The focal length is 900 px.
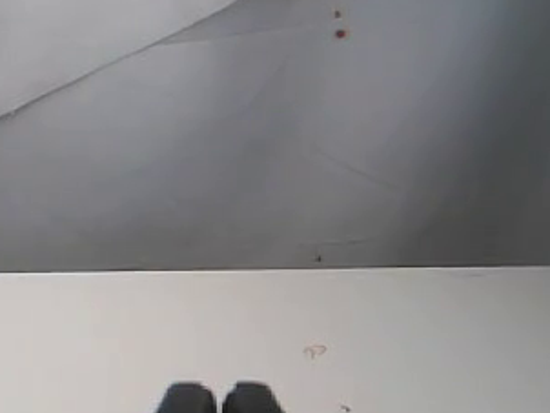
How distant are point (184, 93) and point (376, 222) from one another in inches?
9.65

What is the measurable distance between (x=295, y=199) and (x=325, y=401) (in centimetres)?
43.3

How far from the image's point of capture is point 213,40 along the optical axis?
87.9cm

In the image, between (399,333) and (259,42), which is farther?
(259,42)

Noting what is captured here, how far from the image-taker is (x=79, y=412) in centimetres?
51.6

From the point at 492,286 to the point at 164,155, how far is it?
378 millimetres

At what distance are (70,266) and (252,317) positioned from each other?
1.263 ft

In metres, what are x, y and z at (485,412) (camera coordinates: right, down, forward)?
(0.121, 0.120, 0.529)

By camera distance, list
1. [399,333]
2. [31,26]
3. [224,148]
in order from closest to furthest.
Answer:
[399,333], [31,26], [224,148]

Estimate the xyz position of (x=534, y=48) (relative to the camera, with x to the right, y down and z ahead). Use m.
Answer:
(0.252, -0.154, 0.912)

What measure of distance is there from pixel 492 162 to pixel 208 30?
0.324 m

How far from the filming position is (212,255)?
96.2 cm

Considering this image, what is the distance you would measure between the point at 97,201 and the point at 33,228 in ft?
0.248

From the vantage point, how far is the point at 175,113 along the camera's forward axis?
35.52 inches

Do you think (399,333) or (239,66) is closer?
(399,333)

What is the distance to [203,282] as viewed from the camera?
2.238 ft

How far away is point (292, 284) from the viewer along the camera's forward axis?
26.75 inches

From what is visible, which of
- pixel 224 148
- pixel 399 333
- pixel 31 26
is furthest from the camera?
pixel 224 148

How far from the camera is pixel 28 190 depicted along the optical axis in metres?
0.918

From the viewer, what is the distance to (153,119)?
903mm

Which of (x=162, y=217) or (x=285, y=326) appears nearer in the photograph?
(x=285, y=326)

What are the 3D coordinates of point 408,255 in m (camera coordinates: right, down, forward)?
(0.143, 0.053, 0.978)

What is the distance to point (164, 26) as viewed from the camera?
0.868m
